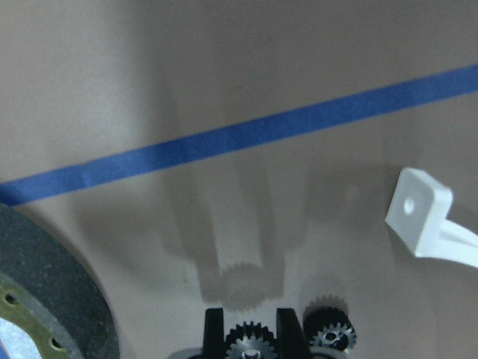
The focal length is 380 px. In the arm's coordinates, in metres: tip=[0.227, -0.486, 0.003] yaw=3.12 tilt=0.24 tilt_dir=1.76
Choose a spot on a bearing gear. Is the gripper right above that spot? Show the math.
Bearing gear: at (251, 357)
Going straight down, the gripper lands at: (249, 331)
Gap right in the picture ≈ -0.001 m
Gap up in the picture ≈ -0.003 m
Picture right, in the arm's axes = (cos(yaw), sin(yaw)) = (cos(3.12), sin(3.12)) = (-1.000, 0.022)
Picture up, in the arm's axes = (-sin(yaw), cos(yaw)) = (-0.022, -1.000)
Move = gap right × picture right + gap up × picture up = -0.001 × (-1.000, 0.022) + (-0.003) × (-0.022, -1.000) = (0.001, 0.003) m
New position = tip + move = (0.227, -0.486) + (0.001, 0.003) = (0.228, -0.483) m
Distance to move = √(0.001² + 0.003²) = 0.003 m
Lined up (within 0.02 m)? 0.003 < 0.02, so yes
